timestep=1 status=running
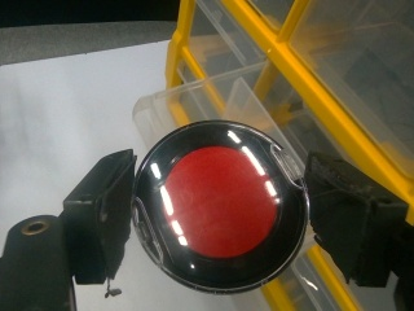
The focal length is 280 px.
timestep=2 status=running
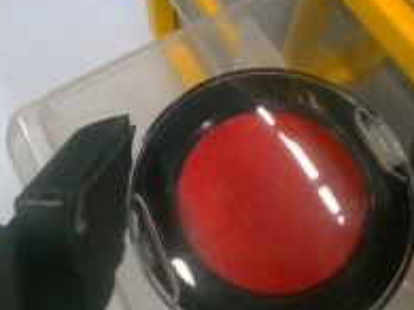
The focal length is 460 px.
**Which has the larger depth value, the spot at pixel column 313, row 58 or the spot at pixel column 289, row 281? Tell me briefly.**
The spot at pixel column 313, row 58, by depth.

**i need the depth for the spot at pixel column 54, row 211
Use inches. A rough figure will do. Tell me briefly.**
Its depth is about 3 in.

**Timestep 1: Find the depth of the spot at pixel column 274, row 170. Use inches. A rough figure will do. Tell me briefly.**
About 3 in.

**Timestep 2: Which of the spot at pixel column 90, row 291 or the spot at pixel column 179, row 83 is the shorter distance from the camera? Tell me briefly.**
The spot at pixel column 90, row 291.

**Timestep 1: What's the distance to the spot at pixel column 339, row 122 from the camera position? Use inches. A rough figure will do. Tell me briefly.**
I'd say 7 in.

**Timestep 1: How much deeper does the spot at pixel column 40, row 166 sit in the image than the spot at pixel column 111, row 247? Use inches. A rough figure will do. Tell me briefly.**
I'd say 10 in.

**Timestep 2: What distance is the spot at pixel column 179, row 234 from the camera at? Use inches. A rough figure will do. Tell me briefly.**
3 in or so.

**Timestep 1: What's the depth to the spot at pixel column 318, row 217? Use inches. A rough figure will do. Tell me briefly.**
It's 4 in away.

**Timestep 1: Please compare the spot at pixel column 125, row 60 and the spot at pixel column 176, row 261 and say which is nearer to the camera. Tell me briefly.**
It's the spot at pixel column 176, row 261.

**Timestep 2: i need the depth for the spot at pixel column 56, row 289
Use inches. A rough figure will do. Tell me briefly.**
3 in, roughly.

